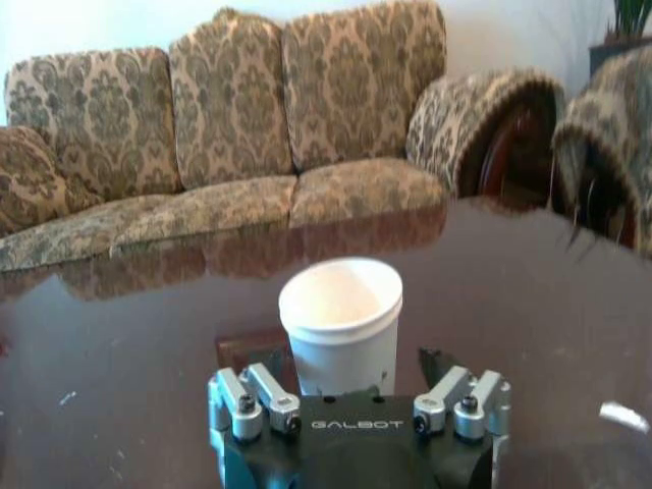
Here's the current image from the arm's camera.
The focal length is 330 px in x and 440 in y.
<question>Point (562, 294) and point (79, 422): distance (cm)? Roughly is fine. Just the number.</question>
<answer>48</answer>
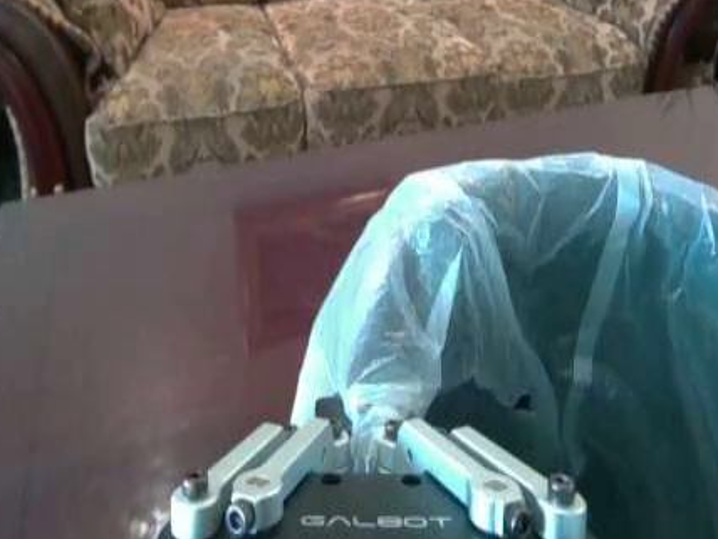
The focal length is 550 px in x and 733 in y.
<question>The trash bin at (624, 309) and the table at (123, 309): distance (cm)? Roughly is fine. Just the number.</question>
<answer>62</answer>
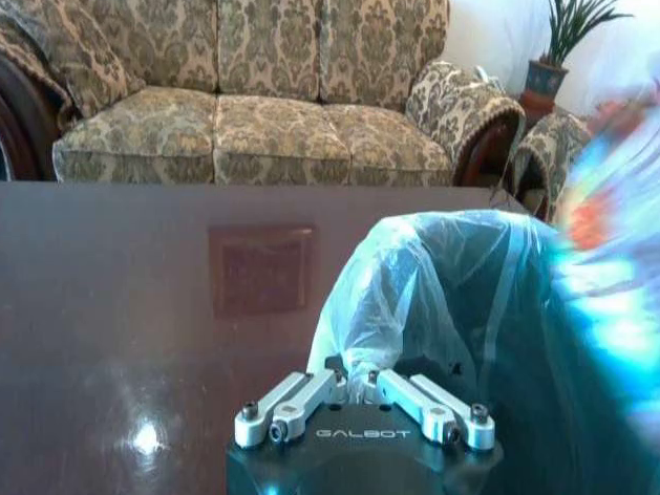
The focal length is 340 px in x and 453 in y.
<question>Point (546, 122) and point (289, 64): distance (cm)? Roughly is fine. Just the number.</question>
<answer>124</answer>
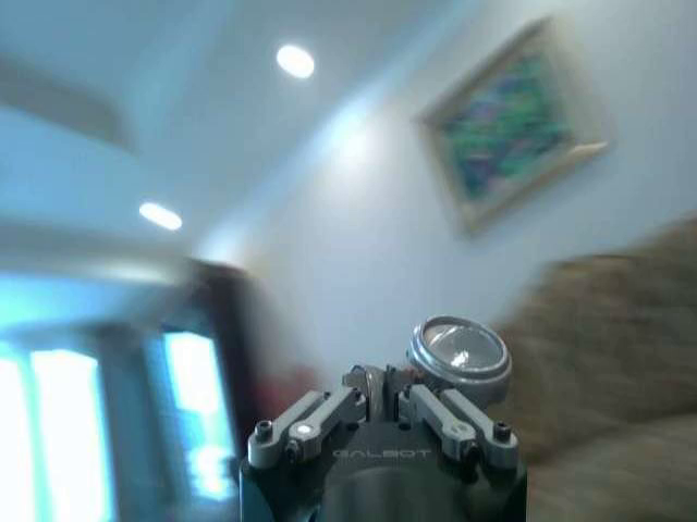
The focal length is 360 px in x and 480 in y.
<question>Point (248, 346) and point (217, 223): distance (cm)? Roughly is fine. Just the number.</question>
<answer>95</answer>
